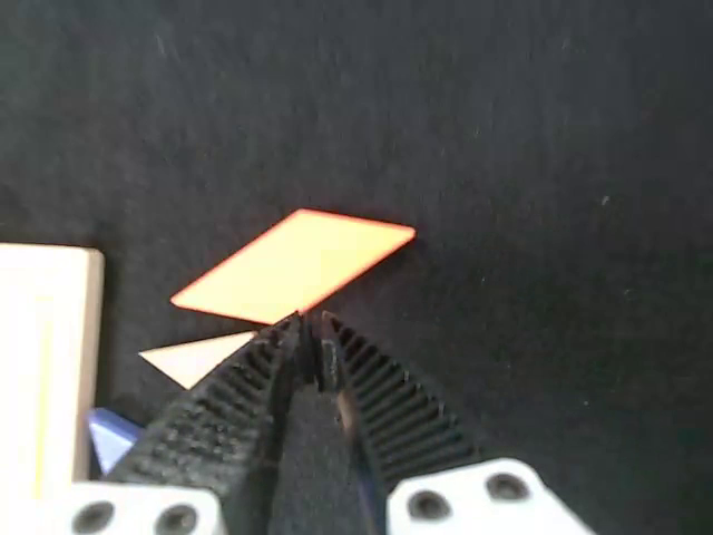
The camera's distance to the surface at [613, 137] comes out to 15cm.
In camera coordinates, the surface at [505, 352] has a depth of 15cm.
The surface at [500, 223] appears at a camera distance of 16cm.
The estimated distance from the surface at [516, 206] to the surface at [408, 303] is 4cm.
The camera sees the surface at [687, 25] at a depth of 15cm.
